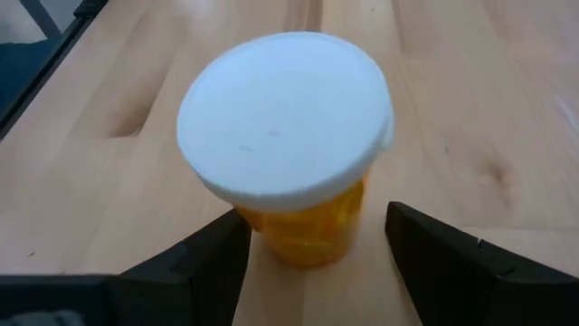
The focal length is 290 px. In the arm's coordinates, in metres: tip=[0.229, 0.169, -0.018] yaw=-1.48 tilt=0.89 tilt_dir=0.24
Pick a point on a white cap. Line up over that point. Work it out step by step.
White cap: pixel (286, 118)
Spot straight below the gripper: (318, 214)
Error right in the image ≈ 0.000 m
Error up in the image ≈ -0.003 m
Image right, in the arm's axes = (cos(yaw), sin(yaw)) = (cos(-1.48), sin(-1.48)) = (0.091, -0.996)
Image up, in the arm's axes = (-sin(yaw), cos(yaw)) = (0.996, 0.091)
Move = error right * image right + error up * image up = 0.000 * (0.091, -0.996) + (-0.003) * (0.996, 0.091) = (-0.003, 0.000) m
Target = tip + move = (0.229, 0.169) + (-0.003, 0.000) = (0.226, 0.169) m
Length of the move = sqrt((-0.003)^2 + 0.000^2) = 0.003 m
Already lined up (within 0.02 m)? 0.003 < 0.02, so yes
